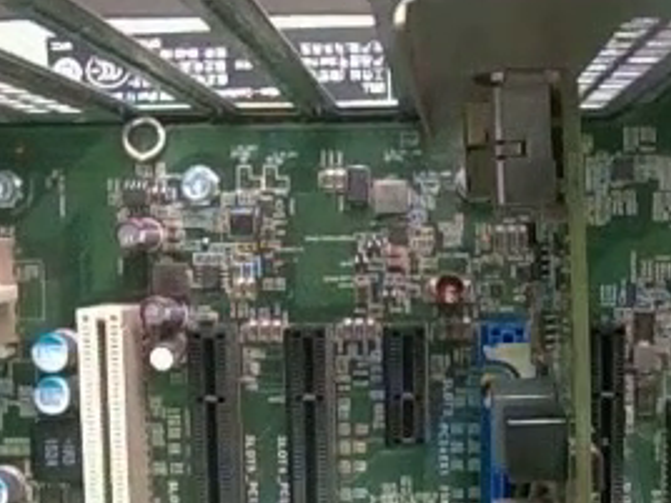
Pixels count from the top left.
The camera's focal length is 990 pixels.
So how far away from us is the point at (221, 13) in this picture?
12.2 cm
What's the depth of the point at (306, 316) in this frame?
21.2 cm
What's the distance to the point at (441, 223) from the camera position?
20.9 cm
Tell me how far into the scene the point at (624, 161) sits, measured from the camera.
20.5 cm
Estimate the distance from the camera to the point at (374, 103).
20.4 cm
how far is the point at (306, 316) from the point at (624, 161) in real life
7.5 cm
